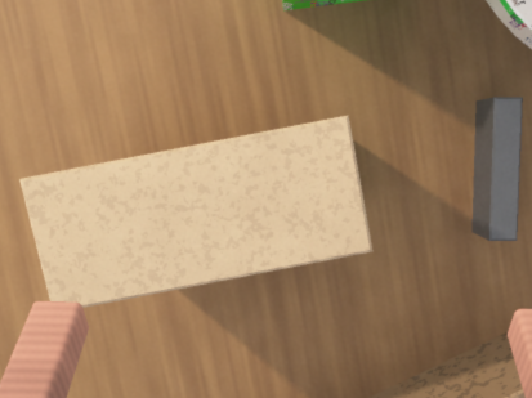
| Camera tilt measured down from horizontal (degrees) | 84 |
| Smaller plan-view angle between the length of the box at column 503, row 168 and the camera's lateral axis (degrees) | 89 |
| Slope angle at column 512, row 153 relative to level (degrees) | 1 |
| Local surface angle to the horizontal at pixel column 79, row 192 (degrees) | 0 |
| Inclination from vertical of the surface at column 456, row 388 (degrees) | 0 |
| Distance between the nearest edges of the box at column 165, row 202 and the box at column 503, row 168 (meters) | 0.053 |
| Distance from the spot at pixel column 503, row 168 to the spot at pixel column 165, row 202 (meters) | 0.133 |
